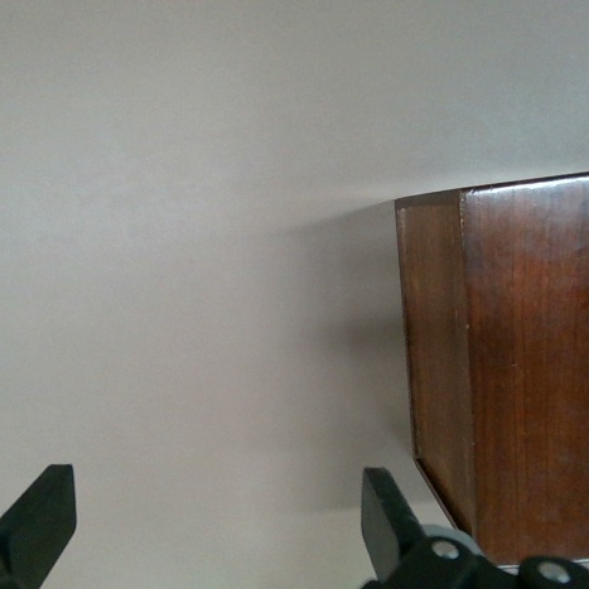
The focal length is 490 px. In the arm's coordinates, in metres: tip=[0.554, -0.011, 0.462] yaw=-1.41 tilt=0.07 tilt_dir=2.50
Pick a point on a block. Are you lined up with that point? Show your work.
Block: pixel (526, 274)
Going straight down, the gripper lands at: (260, 305)
Gap right in the image ≈ 0.226 m
Gap up in the image ≈ 0.051 m
Image right, in the arm's axes = (cos(yaw), sin(yaw)) = (cos(-1.41), sin(-1.41)) = (0.160, -0.987)
Image up, in the arm's axes = (-sin(yaw), cos(yaw)) = (0.987, 0.160)
Move = gap right · image right + gap up · image up = 0.226 · (0.160, -0.987) + 0.051 · (0.987, 0.160) = (0.086, -0.215) m
New position = tip + move = (0.554, -0.011) + (0.086, -0.215) = (0.640, -0.226) m
Distance to move = √(0.086² + (-0.215)²) = 0.232 m
Lined up (within 0.02 m)? 0.232 ≥ 0.02, so no
